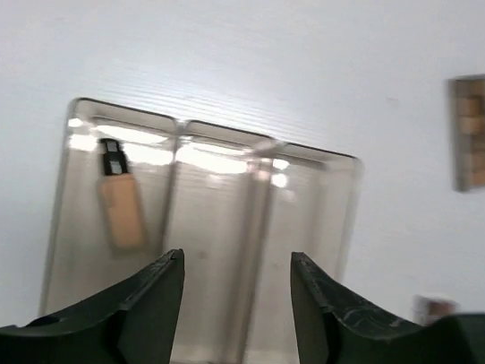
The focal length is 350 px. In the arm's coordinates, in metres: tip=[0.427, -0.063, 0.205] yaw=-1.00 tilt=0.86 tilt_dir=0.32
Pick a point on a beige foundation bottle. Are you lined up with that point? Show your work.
Beige foundation bottle: at (118, 188)
Where the gripper would land, going straight down: (188, 224)
Error right in the picture: about -0.060 m
Error up in the picture: about 0.033 m
Picture right, in the arm's axes = (cos(yaw), sin(yaw)) = (cos(-1.00), sin(-1.00)) = (0.540, -0.841)
Picture up, in the arm's axes = (-sin(yaw), cos(yaw)) = (0.841, 0.540)
Move = error right * picture right + error up * picture up = -0.060 * (0.540, -0.841) + 0.033 * (0.841, 0.540) = (-0.005, 0.068) m
Goal = tip + move = (0.427, -0.063) + (-0.005, 0.068) = (0.422, 0.005) m
Distance to move = sqrt((-0.005)^2 + 0.068^2) = 0.068 m
Lined up (within 0.02 m)? 0.068 >= 0.02, so no
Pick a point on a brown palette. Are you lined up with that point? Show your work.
Brown palette: at (471, 91)
Where the gripper would land, going straight down: (188, 224)
Error right in the picture: about 0.312 m
Error up in the picture: about 0.144 m
Picture right, in the arm's axes = (cos(yaw), sin(yaw)) = (cos(-1.00), sin(-1.00)) = (0.540, -0.841)
Picture up, in the arm's axes = (-sin(yaw), cos(yaw)) = (0.841, 0.540)
Move = error right * picture right + error up * picture up = 0.312 * (0.540, -0.841) + 0.144 * (0.841, 0.540) = (0.290, -0.185) m
Goal = tip + move = (0.427, -0.063) + (0.290, -0.185) = (0.717, -0.248) m
Distance to move = sqrt(0.290^2 + (-0.185)^2) = 0.344 m
Lined up (within 0.02 m)? 0.344 >= 0.02, so no
